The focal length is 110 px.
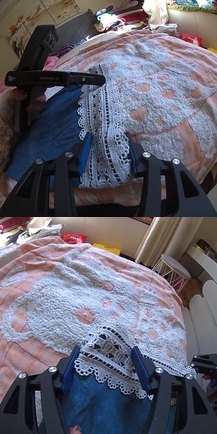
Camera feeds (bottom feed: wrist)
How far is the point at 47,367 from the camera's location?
3.86 inches

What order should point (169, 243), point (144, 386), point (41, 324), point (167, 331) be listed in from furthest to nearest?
1. point (169, 243)
2. point (167, 331)
3. point (41, 324)
4. point (144, 386)

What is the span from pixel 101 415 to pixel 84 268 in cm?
23.3

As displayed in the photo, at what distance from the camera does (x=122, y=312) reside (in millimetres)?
173

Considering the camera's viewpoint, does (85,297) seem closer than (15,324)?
No

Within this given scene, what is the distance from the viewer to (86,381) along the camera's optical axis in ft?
0.288

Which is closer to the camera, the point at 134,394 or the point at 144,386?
the point at 144,386

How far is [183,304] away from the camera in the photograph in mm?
935

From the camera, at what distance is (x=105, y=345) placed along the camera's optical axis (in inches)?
3.93

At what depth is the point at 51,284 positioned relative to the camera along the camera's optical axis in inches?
6.16

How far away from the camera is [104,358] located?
0.100 meters

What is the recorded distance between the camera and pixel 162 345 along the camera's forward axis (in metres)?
0.163

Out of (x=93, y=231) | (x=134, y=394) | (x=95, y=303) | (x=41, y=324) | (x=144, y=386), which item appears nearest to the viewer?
(x=144, y=386)

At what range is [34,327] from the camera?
0.377 feet

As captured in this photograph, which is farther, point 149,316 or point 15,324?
point 149,316

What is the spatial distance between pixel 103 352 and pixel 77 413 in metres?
0.065

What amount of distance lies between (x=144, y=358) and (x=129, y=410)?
0.062 metres

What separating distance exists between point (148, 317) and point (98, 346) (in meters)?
0.127

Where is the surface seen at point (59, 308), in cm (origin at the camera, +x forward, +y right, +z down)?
(13.7, -6.8, -2.3)

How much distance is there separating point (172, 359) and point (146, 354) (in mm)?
55

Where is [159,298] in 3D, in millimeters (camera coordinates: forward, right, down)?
(230, 121, -64)

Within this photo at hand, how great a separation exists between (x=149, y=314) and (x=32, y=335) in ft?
0.625

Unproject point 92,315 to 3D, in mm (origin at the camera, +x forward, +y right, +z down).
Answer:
(147, -22, -13)
